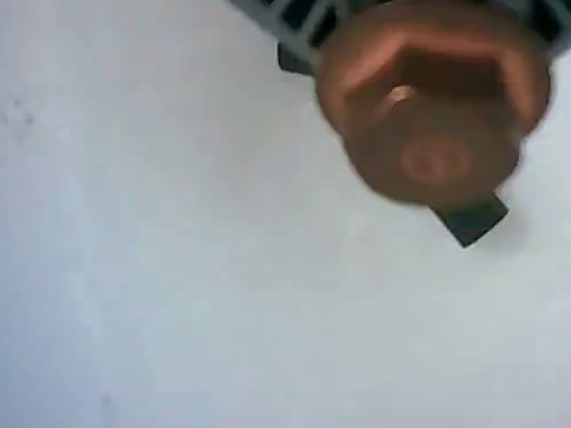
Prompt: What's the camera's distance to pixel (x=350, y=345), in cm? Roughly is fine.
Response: That's 33 cm.

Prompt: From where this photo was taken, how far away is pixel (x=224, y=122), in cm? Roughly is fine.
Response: Around 33 cm.

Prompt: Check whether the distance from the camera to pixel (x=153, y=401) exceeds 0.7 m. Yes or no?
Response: No

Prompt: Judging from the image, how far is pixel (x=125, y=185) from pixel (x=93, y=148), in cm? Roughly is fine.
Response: Best guess: 3 cm.

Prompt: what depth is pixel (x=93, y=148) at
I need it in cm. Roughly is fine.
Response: I'd estimate 31 cm.

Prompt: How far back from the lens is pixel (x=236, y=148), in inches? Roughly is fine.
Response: Close to 13 in.

